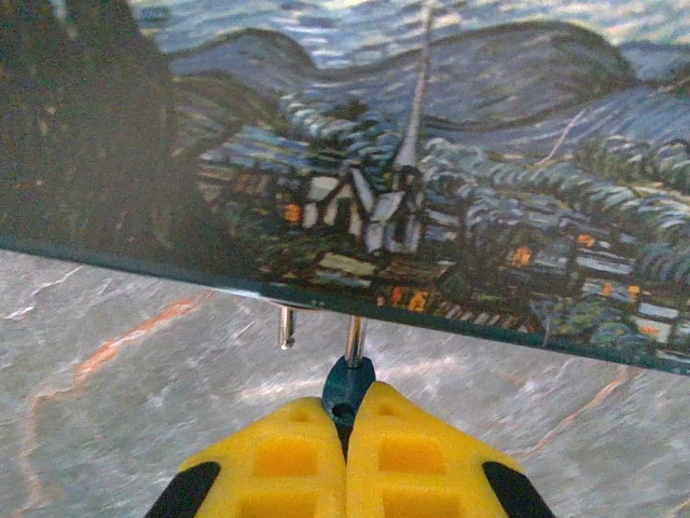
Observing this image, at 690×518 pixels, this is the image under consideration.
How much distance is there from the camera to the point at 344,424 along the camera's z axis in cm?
7.7

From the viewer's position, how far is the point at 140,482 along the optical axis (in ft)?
0.531

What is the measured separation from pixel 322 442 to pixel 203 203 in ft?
0.140

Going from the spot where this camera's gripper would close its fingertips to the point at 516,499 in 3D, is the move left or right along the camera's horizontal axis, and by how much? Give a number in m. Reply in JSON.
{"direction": "right", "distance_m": 0.022}

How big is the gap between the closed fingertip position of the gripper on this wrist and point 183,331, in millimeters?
81

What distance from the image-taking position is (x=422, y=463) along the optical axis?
0.071 m

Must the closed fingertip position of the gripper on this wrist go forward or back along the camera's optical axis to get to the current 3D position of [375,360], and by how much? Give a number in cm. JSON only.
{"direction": "forward", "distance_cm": 5.6}

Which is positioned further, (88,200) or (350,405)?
(350,405)

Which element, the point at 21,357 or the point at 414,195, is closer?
the point at 414,195

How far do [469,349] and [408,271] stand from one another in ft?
0.322

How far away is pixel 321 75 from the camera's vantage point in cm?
5.6

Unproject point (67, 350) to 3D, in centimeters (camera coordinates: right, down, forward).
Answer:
(-10.2, 3.4, 15.0)

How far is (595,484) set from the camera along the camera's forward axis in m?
0.160

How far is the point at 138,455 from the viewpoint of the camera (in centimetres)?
15.9

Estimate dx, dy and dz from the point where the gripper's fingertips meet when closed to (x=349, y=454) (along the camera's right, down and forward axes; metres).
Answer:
(0.000, -0.004, -0.028)

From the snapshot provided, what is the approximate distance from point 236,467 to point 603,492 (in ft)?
0.534

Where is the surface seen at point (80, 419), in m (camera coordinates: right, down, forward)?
(-0.101, 0.061, 0.156)

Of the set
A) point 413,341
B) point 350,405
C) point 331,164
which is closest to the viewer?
point 331,164

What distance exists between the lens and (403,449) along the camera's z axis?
0.232ft

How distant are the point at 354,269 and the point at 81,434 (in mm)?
154

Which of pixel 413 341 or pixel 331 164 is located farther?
pixel 413 341

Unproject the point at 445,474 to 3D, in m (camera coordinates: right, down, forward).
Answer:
(0.014, 0.033, 0.063)

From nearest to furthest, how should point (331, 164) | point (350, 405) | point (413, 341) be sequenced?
point (331, 164) < point (350, 405) < point (413, 341)

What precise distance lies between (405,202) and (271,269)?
2.2 cm

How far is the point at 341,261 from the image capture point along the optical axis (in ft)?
0.203

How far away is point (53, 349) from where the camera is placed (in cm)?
15.0
